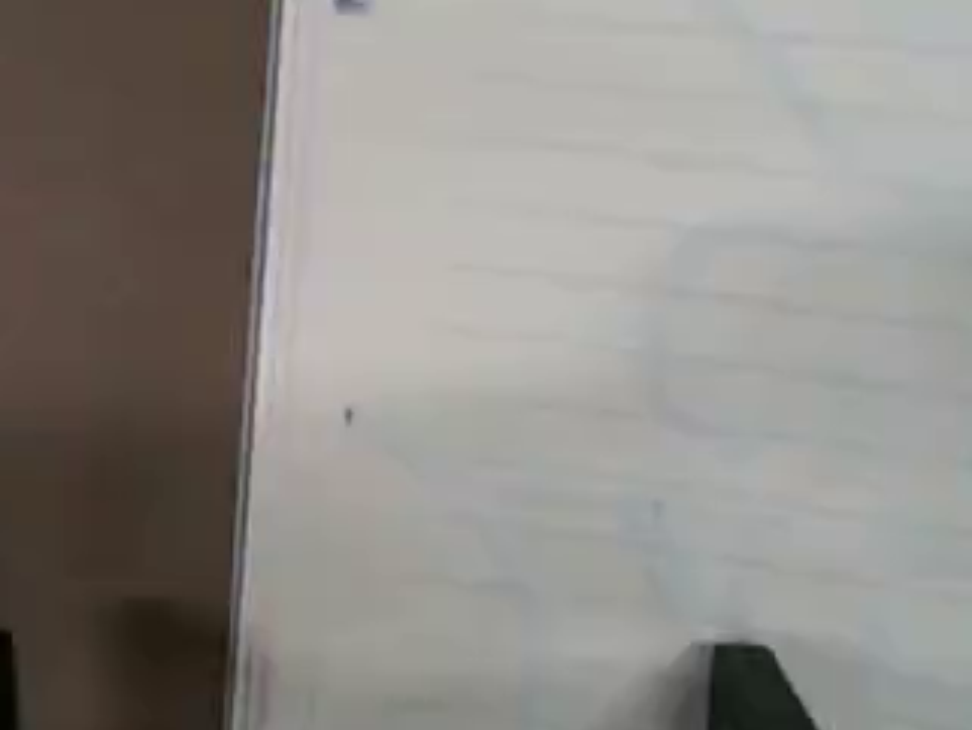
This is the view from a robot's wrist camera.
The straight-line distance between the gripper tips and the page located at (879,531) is 6.7 centimeters.
